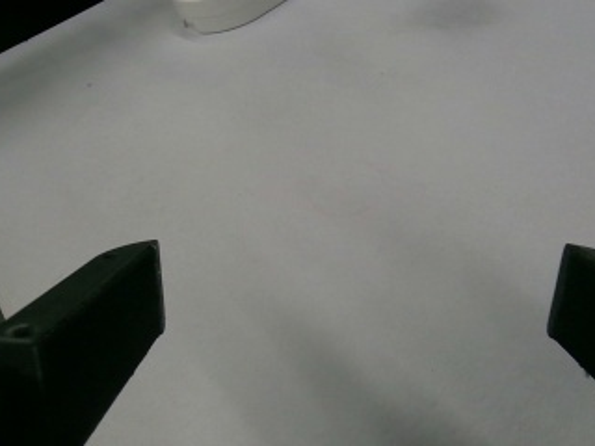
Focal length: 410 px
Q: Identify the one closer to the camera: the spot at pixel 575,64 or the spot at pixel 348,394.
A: the spot at pixel 348,394
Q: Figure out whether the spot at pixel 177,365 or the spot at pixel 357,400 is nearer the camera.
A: the spot at pixel 357,400
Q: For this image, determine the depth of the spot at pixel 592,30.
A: 23.3 cm
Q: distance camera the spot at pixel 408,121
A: 22.8 cm
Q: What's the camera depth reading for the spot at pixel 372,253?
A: 18.2 cm
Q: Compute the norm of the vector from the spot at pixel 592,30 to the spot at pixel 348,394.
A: 25.2 cm
